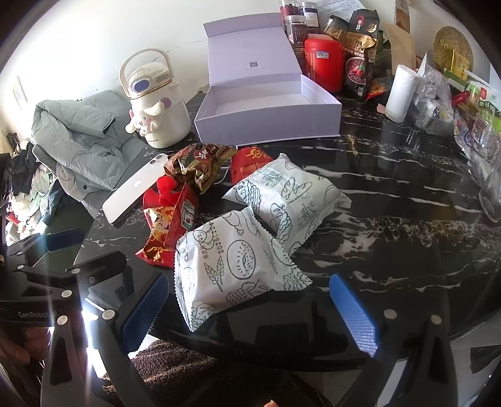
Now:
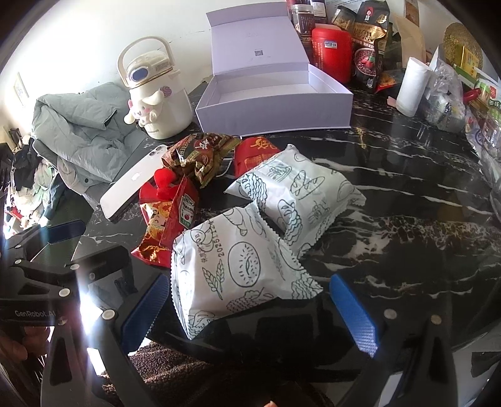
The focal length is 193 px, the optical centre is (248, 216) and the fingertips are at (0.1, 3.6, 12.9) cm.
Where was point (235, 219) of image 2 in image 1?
[233, 220]
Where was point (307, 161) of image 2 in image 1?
[296, 169]
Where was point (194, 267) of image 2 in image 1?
[196, 263]
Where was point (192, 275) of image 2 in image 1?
[195, 270]
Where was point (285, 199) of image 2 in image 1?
[276, 203]
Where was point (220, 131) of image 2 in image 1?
[217, 142]
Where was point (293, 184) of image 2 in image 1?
[283, 189]
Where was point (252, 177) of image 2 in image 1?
[247, 184]
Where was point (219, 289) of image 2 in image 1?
[219, 282]
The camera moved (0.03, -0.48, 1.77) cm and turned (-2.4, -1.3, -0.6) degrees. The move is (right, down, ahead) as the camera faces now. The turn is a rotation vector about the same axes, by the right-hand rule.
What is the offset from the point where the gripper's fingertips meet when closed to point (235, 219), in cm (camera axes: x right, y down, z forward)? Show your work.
Match in image 1: (233, 220)
Lens distortion: small
Corrected for the turn = (233, 220) rotated by (2.4, 1.3, 0.6) degrees = (237, 212)
Parallax in y = 212 - 219 = -7 px, too small to triangulate
Estimated depth ≈ 13.2 cm
Right of the camera = (x - centre x) × depth / focal length = (235 - 248) × 13.2 / 193 = -0.9 cm
Down from the camera = (y - centre y) × depth / focal length = (219 - 216) × 13.2 / 193 = 0.2 cm
Offset = (right, down, depth) - fingertips = (-0.9, 0.2, 13.2) - (0.1, 3.6, 12.9) = (-1.0, -3.4, 0.3) cm
Is that point where the fingertips would close? no
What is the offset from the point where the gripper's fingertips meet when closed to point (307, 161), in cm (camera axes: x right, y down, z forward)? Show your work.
Match in image 1: (296, 169)
Lens distortion: small
Corrected for the turn = (296, 169) rotated by (2.4, 1.3, 0.6) degrees = (302, 161)
Parallax in x = 302 - 307 = -5 px, too small to triangulate
Estimated depth ≈ 14.8 cm
Right of the camera ≈ 4.8 cm
Down from the camera ≈ -4.5 cm
Offset = (right, down, depth) - fingertips = (4.8, -4.5, 14.8) - (0.1, 3.6, 12.9) = (4.7, -8.1, 1.9) cm
Is that point where the fingertips would close? no
